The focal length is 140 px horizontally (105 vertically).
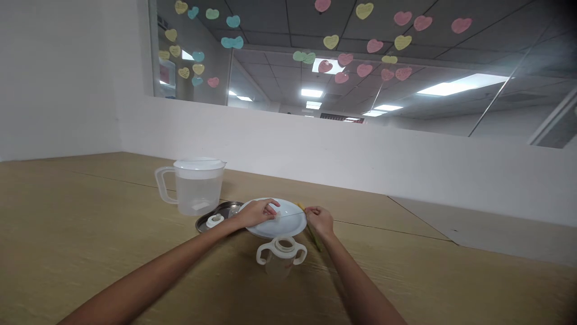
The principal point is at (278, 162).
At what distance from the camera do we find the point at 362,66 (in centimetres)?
70.4

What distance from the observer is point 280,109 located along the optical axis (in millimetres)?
5055

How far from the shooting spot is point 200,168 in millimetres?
413

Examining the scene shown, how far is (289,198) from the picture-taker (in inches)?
28.55

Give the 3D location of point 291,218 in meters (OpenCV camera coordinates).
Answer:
(0.040, 0.235, 0.452)

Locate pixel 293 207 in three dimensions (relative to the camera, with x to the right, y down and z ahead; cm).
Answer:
(4.8, 19.9, 47.4)

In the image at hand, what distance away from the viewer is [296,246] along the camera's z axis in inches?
11.28

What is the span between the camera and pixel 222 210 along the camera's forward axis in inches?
19.85

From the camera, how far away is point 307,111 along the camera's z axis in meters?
5.596

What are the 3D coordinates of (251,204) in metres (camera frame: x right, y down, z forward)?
(-0.063, 0.132, 0.336)

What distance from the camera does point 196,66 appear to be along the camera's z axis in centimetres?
79.7

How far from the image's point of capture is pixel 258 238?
1.294 ft
